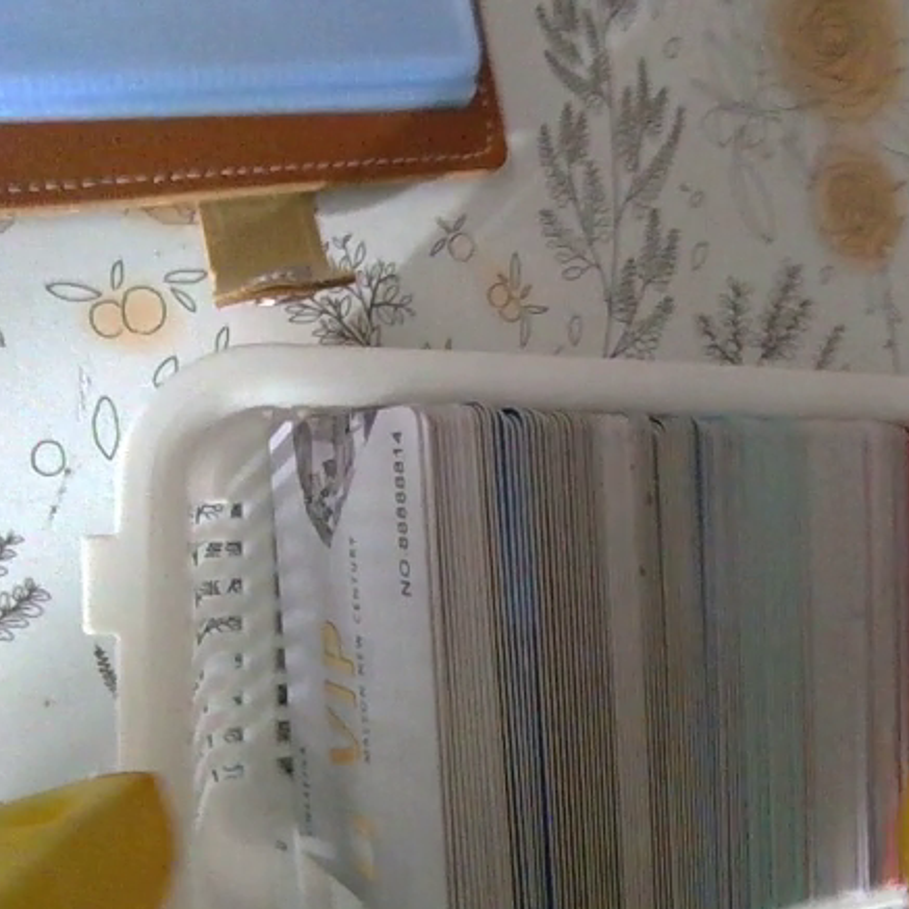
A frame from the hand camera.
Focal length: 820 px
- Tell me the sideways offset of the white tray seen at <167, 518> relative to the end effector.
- From here, 2.1 inches left.
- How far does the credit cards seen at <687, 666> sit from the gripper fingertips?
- The gap is 1.7 inches.
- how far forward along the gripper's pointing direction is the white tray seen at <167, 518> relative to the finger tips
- About 1.4 inches.
